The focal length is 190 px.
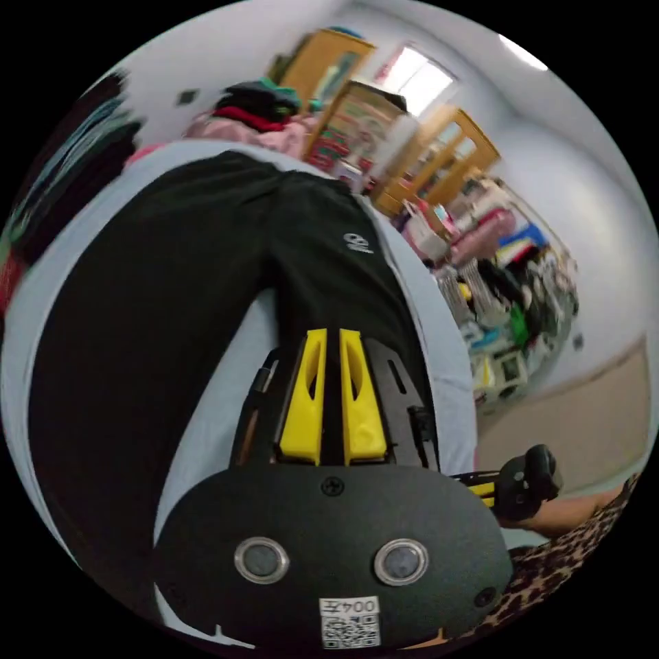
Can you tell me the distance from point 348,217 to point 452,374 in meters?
0.46

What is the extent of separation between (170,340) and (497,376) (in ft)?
7.21

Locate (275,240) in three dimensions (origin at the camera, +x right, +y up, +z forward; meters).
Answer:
(-0.093, 0.156, 0.288)

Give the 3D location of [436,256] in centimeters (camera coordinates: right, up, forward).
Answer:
(131.1, 100.2, 212.3)

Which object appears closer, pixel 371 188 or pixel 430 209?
pixel 430 209

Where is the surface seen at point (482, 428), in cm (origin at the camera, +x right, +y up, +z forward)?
(177.9, -109.0, 175.1)

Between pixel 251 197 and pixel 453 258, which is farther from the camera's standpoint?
pixel 453 258

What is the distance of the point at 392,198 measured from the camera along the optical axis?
2.56 m

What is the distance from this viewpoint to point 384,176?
8.139ft

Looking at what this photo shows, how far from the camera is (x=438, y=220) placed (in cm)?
181.1

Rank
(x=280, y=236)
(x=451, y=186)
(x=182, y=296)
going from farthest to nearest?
(x=451, y=186)
(x=280, y=236)
(x=182, y=296)

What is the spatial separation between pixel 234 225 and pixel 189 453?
32.4cm

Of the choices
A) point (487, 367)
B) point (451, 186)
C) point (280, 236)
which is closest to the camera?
point (280, 236)

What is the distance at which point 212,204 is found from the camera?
10.04 inches

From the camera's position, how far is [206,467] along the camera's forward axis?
0.497 feet

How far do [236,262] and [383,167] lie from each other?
3632 mm

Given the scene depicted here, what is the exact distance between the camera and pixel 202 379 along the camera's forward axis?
7.10 inches

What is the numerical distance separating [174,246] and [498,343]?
2072mm

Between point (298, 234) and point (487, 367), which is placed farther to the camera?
point (487, 367)

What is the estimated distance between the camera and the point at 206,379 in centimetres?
18.5

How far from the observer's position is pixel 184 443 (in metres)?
0.15

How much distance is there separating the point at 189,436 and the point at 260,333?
0.485 ft

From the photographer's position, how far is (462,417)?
0.39 metres
